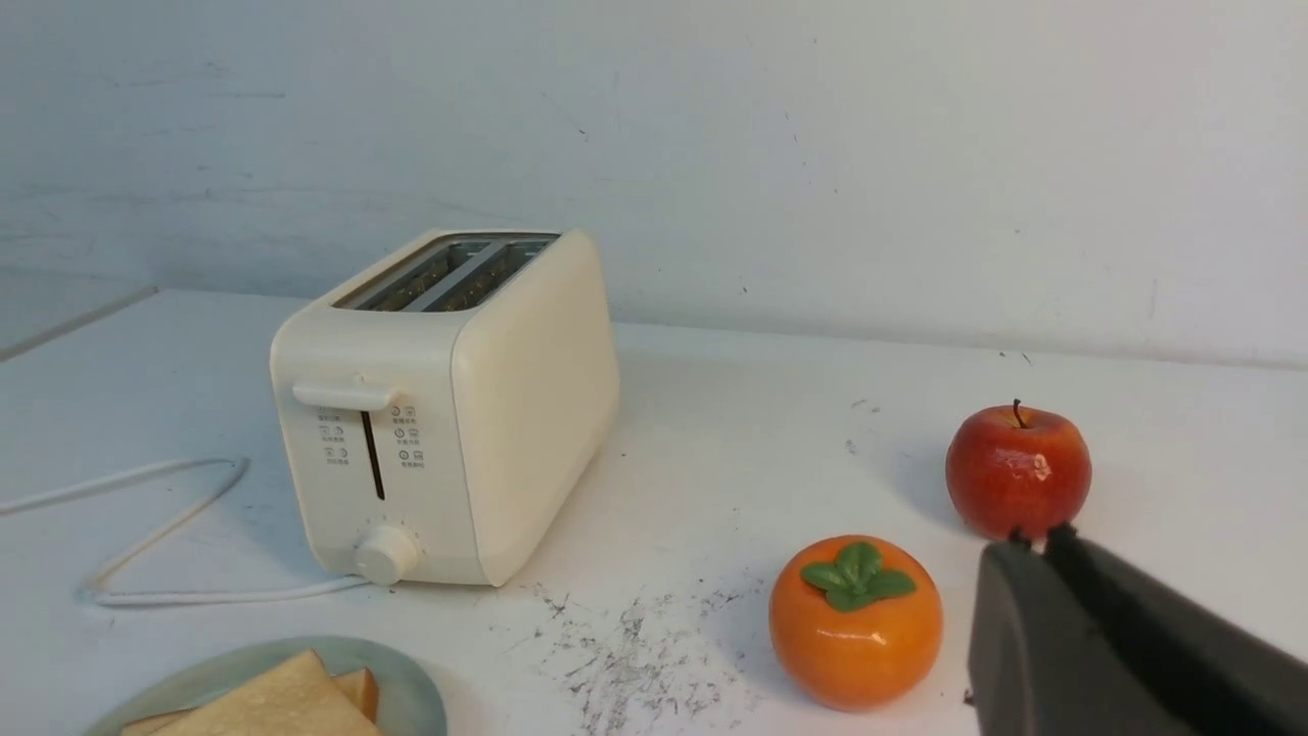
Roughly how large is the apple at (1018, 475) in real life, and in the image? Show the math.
Actual span ≈ 7.9 cm
Endpoints: (1018, 400), (1018, 531)
Span in pixels = 531 − 400 = 131 px
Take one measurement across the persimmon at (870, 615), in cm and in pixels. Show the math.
Actual span ≈ 8.2 cm
Endpoints: (774, 648), (938, 593)
Span in pixels = √((938 − 774)² + (648 − 593)²) = 173 px
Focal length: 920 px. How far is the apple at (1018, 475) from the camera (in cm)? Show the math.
Distance = focal length × actual span ÷ span in pixels = 920 × 7.9 ÷ 131 = 55.5 cm
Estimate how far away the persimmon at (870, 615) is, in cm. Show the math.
Distance = focal length × actual span ÷ span in pixels = 920 × 8.2 ÷ 173 = 43.6 cm
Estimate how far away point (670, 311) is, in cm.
90.8
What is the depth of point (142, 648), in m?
0.547
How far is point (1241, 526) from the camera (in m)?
0.543
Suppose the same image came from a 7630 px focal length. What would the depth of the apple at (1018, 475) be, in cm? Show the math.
Distance = focal length × actual span ÷ span in pixels = 7630 × 7.9 ÷ 131 = 460.1 cm
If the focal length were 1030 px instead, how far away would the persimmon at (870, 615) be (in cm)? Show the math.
Distance = focal length × actual span ÷ span in pixels = 1030 × 8.2 ÷ 173 = 48.8 cm
